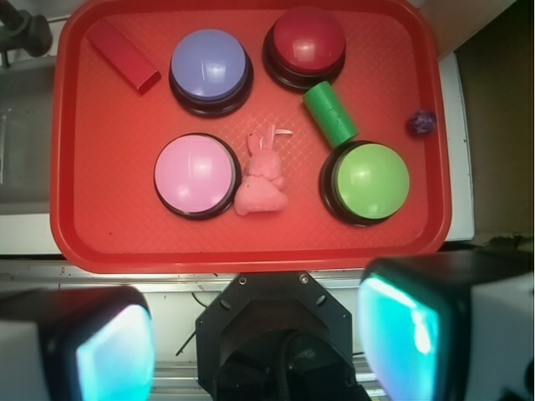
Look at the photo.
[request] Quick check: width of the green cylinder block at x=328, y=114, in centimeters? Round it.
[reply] 3 centimeters, roughly.
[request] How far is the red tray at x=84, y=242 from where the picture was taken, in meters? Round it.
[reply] 0.27 meters.
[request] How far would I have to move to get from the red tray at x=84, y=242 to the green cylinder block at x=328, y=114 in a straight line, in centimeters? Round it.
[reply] roughly 27 centimeters
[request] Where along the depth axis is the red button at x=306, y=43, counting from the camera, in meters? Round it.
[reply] Somewhere near 0.25 meters.
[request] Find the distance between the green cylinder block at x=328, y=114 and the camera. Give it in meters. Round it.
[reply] 0.26 meters from the camera.
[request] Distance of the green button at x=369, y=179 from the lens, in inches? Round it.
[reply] Maybe 10 inches.
